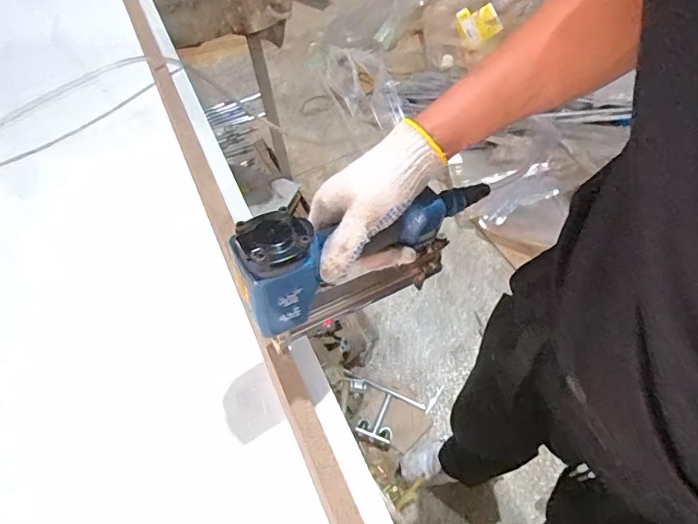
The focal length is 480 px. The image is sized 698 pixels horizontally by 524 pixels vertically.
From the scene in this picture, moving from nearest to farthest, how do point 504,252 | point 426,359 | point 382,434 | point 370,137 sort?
point 382,434, point 426,359, point 504,252, point 370,137

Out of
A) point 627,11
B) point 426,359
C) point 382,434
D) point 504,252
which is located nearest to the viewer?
point 627,11

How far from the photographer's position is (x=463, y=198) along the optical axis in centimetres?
47.7

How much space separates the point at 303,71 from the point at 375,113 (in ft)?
1.378

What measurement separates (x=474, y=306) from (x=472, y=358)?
172 millimetres

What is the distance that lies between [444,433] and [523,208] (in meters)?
0.796

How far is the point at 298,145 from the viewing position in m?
1.890

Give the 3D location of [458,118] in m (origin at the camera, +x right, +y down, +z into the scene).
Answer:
(0.091, -0.119, 0.399)

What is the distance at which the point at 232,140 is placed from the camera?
194.1 cm

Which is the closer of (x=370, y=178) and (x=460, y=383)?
(x=370, y=178)

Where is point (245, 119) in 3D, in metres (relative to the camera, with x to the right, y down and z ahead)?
(-0.435, -0.598, 2.012)

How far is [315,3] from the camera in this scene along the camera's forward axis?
2437 millimetres

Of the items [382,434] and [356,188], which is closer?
[356,188]

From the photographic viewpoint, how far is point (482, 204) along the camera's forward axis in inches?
64.60

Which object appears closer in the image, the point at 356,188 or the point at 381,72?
the point at 356,188

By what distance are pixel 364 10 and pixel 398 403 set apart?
1904 mm

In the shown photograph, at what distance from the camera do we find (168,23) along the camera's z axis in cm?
109.4

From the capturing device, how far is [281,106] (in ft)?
6.654

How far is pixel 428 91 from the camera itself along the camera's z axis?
200.6 cm

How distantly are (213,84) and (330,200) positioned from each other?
1.845 m

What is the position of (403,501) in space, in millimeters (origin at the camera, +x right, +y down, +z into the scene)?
(135, 595, 1196)

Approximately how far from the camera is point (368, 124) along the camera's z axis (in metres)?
1.987

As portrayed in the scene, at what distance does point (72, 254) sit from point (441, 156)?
0.624 m
